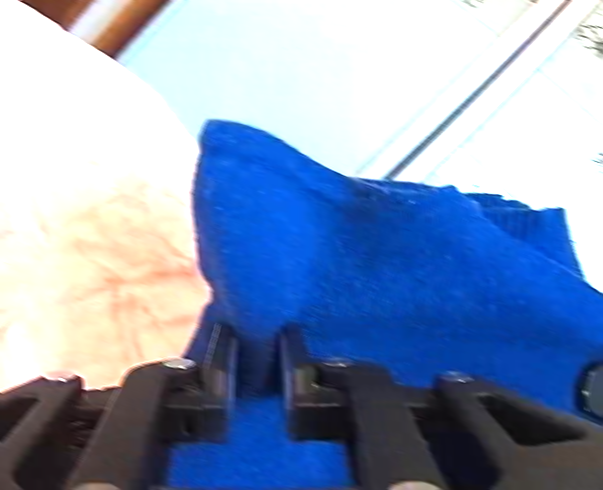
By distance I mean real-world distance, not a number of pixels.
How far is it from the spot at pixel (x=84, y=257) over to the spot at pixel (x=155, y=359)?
Roughly 0.084 metres
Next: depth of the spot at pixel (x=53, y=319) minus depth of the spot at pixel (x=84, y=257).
Roughly -0.068 metres
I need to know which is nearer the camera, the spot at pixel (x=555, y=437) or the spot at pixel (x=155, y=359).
The spot at pixel (x=555, y=437)
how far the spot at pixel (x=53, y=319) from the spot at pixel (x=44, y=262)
Roughly 0.045 metres
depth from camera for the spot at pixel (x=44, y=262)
Roughly 0.300 metres
